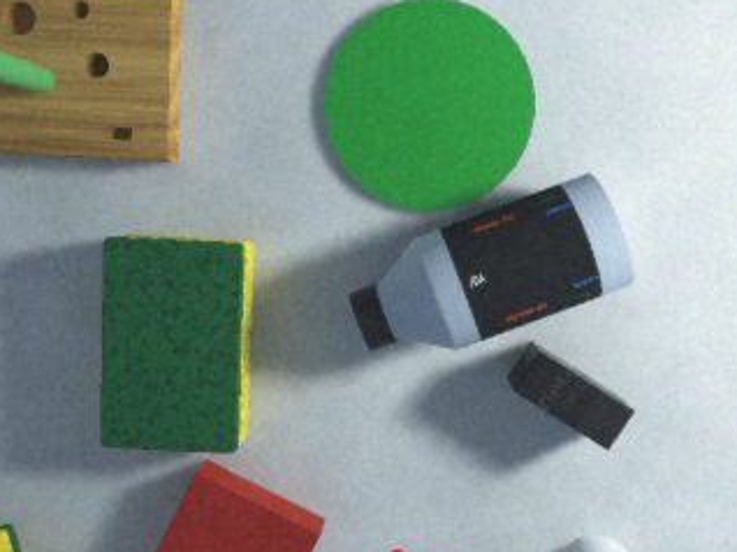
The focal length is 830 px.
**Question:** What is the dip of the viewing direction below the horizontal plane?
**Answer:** 84 deg

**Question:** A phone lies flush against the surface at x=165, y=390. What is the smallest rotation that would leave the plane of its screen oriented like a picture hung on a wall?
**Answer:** 90 deg

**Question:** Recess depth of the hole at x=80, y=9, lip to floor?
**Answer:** 7 millimetres

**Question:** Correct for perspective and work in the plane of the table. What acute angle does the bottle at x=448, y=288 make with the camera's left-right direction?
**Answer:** 21 deg

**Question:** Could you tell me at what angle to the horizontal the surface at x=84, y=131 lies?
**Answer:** 0 deg

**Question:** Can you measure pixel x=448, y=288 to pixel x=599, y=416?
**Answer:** 99 millimetres

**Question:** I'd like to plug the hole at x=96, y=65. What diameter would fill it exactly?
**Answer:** 12 millimetres

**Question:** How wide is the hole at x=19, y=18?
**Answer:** 16 millimetres

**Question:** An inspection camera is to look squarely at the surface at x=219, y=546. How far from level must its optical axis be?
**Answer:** 90 deg

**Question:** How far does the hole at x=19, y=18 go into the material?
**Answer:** 11 millimetres

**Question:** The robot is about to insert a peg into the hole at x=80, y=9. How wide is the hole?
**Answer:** 8 millimetres

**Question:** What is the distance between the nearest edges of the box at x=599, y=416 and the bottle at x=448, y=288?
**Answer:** 14 millimetres

